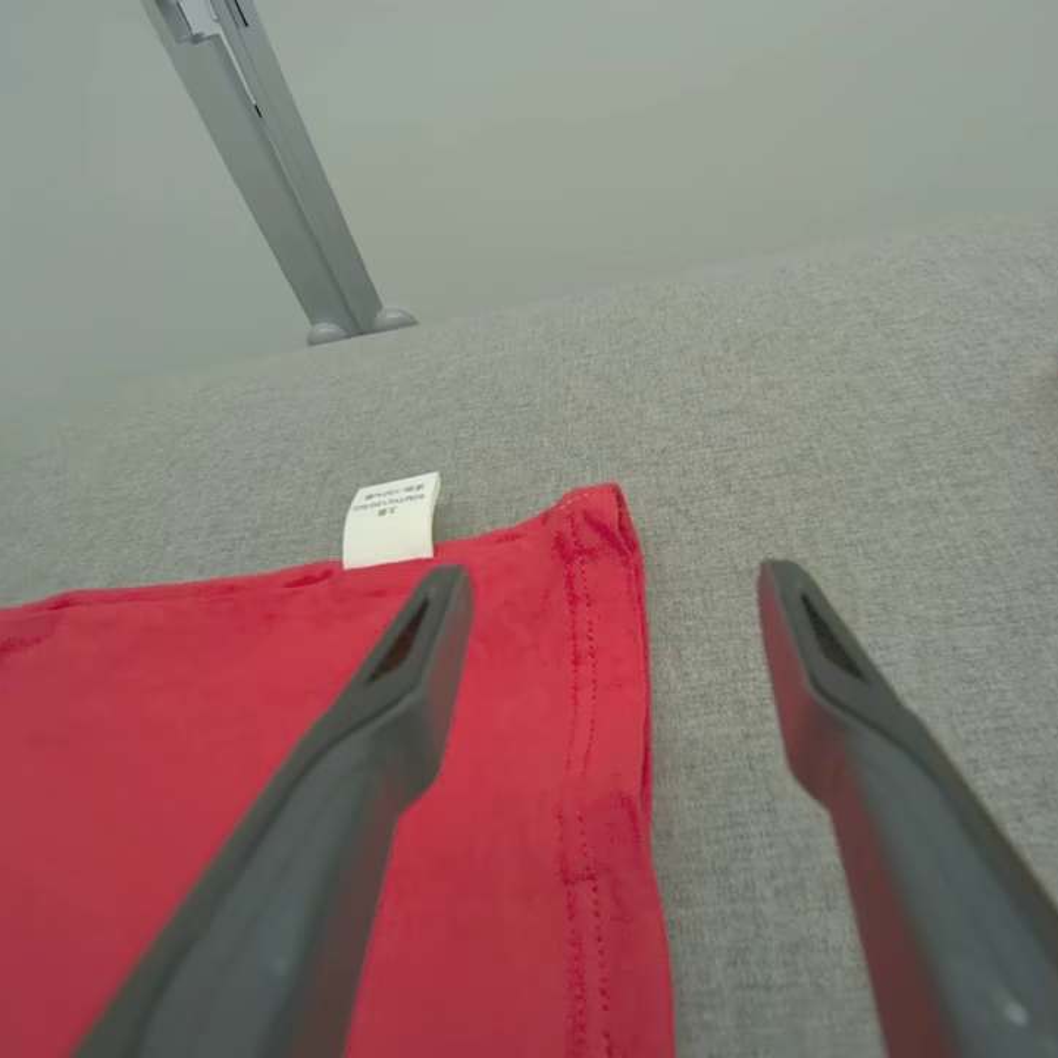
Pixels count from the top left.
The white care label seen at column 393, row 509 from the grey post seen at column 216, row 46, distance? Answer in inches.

19.7 in

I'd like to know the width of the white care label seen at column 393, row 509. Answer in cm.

The white care label seen at column 393, row 509: about 2.6 cm.

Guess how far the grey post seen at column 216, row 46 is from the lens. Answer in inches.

Its depth is about 20.2 in.

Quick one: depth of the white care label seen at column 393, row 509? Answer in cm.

It's 21.3 cm away.

